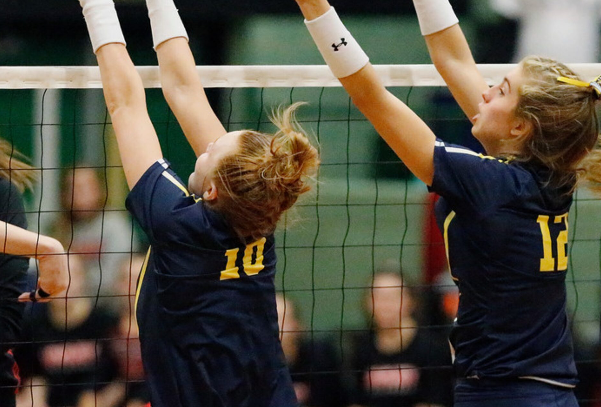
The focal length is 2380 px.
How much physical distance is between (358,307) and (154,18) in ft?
27.4

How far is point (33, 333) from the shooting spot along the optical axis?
12.3 metres

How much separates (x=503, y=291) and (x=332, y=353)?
19.9ft

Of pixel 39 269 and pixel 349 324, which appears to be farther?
pixel 349 324

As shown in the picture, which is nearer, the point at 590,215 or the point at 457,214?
the point at 457,214

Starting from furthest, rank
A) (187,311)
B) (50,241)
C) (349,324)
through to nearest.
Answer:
(349,324) → (50,241) → (187,311)

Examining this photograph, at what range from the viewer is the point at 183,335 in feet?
21.2

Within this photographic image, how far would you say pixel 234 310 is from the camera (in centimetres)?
650

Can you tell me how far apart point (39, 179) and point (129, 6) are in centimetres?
467

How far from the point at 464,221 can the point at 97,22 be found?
1.24 m

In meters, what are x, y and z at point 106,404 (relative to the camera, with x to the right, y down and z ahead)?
(-1.02, 1.06, 12.47)

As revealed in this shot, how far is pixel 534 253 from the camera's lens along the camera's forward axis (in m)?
7.01

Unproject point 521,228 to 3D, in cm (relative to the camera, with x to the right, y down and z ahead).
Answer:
(65, 7, 698)

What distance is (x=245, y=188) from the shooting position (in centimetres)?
637

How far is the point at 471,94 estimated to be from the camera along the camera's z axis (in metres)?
7.90

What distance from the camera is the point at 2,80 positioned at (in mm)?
8019

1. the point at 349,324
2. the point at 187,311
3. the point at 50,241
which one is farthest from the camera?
the point at 349,324

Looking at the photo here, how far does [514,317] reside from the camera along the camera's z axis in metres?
7.03

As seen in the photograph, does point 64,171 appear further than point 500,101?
Yes

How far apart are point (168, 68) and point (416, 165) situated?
0.85m

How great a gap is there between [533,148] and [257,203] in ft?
3.71

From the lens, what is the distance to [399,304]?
42.1ft

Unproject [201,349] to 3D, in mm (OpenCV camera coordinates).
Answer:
(-269, 394, 6439)
